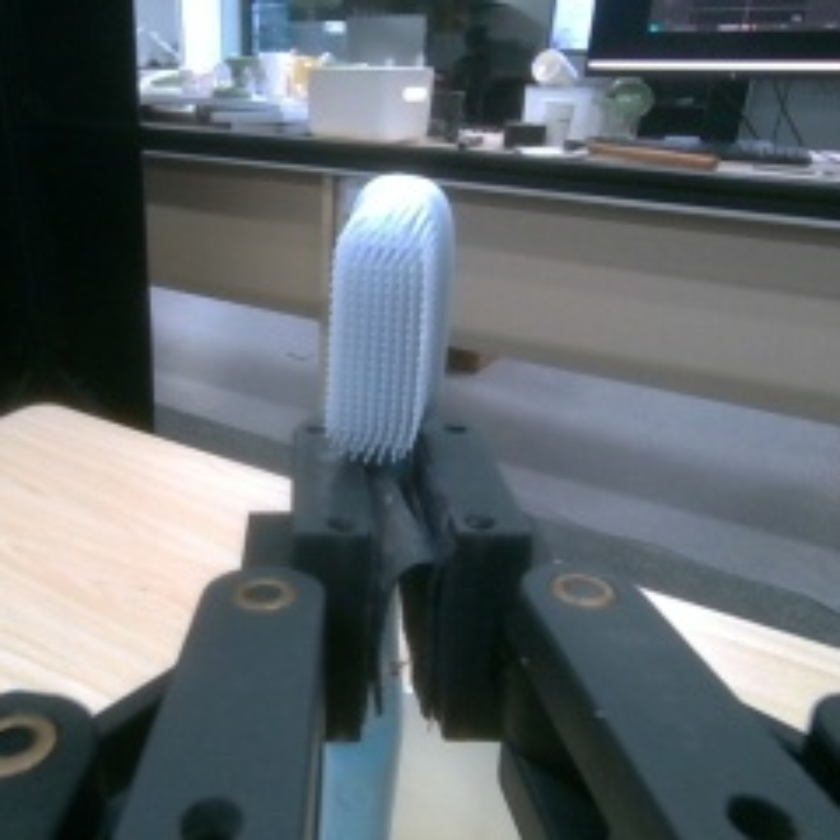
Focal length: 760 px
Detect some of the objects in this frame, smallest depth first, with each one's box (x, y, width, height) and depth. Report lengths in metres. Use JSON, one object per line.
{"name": "black keyboard", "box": [595, 136, 217, 32], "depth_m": 1.389}
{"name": "white box", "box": [308, 66, 126, 78], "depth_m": 1.555}
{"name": "white box", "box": [522, 84, 80, 56], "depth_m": 1.662}

